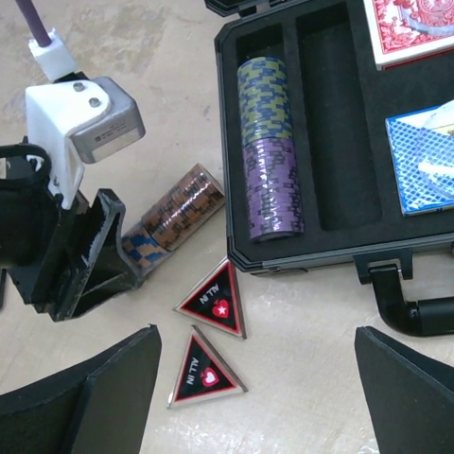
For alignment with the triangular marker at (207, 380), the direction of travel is left.
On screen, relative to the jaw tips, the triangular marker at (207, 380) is lower.
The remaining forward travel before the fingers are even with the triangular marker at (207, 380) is 3 inches.
